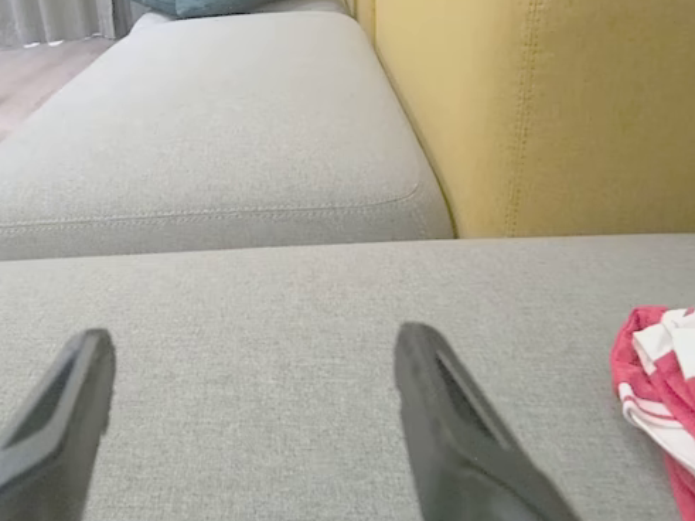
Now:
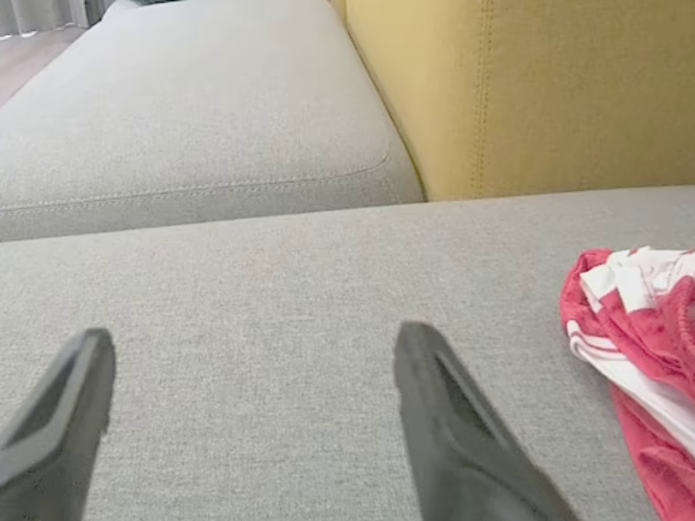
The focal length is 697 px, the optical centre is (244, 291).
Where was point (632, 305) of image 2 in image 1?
[690, 370]
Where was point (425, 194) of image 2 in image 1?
[455, 228]
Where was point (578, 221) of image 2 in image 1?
[621, 268]
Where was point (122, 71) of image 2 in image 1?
[150, 87]
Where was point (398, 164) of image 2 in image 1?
[429, 195]
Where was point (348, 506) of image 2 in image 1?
out of view
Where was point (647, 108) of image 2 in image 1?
[692, 151]
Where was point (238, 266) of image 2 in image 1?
[267, 301]
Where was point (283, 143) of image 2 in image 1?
[312, 169]
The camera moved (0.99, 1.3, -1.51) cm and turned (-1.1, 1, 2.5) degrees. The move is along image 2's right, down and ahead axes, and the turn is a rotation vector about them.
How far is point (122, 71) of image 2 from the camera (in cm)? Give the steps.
Same point in image 1: (150, 87)
Lens distortion: small
Without the rotation = (150, 87) rotated by (1.1, -1, -2.5) degrees = (128, 76)
Parallax in x = 128 - 122 = 6 px, too small to triangulate
Depth by eye ≈ 100.1 cm
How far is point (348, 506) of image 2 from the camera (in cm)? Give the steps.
Same point in image 1: out of view, so can't triangulate
Depth by eye ≈ 26.6 cm
